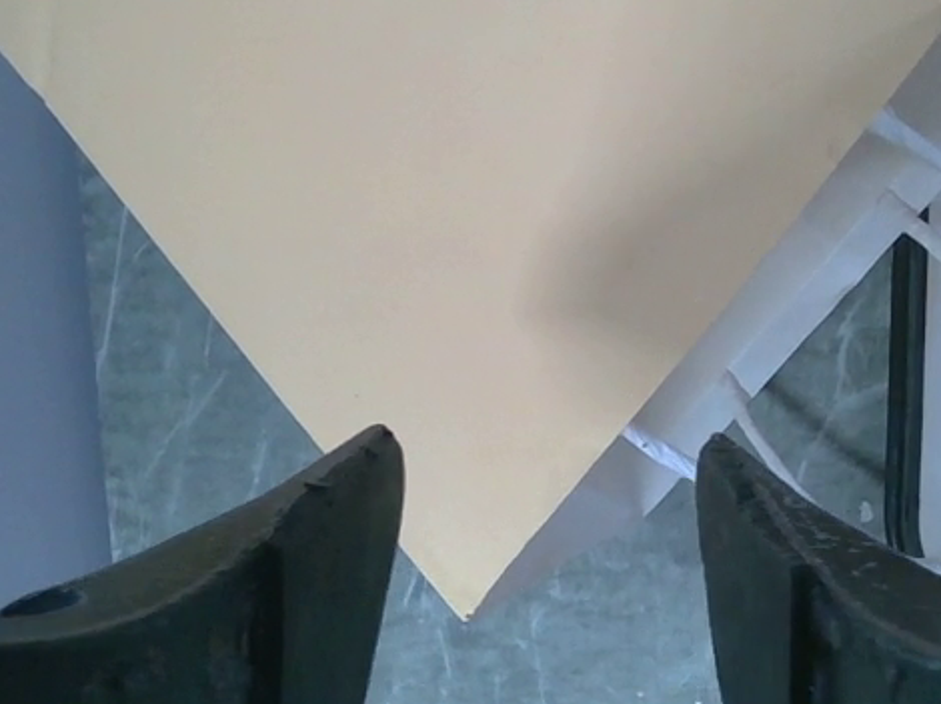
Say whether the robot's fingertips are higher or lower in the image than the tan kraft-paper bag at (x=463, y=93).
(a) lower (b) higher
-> (a)
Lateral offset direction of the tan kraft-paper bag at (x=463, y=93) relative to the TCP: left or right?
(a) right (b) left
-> (b)
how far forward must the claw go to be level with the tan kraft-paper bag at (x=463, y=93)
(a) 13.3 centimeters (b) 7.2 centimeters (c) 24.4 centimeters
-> (b)
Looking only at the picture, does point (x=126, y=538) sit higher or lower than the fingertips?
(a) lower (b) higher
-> (a)
